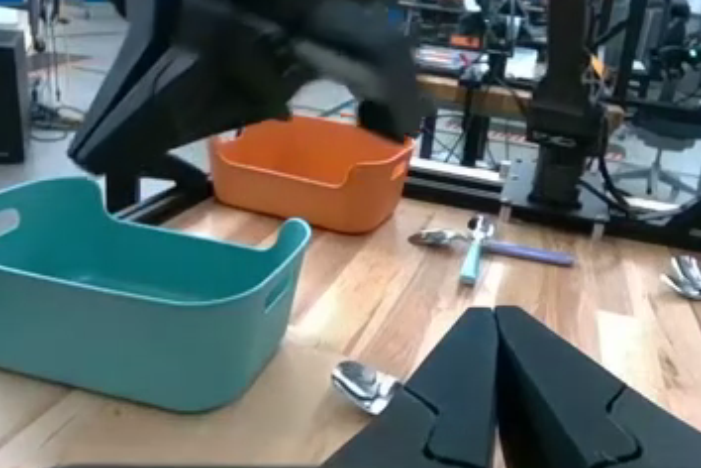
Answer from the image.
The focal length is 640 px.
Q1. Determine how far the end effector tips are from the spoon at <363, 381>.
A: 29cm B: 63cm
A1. A

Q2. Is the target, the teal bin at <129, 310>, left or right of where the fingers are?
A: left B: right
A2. A

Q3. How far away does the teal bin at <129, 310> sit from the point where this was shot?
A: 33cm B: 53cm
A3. A

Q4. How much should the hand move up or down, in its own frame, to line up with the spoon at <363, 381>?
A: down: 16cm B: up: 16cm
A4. A

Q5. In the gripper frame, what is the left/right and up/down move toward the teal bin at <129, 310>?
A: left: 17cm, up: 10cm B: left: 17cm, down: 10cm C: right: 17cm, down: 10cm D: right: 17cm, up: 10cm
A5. B

